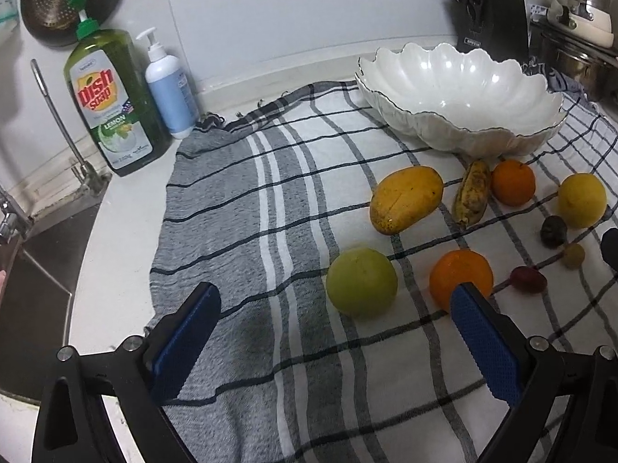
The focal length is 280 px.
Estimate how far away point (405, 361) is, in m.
0.16
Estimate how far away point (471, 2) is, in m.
0.36
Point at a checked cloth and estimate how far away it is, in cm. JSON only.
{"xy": [296, 394], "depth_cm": 15.1}
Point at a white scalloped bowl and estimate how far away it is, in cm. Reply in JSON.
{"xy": [477, 106], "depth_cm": 36.7}
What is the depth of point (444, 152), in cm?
30.7
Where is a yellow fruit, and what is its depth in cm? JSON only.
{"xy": [408, 193], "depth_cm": 22.5}
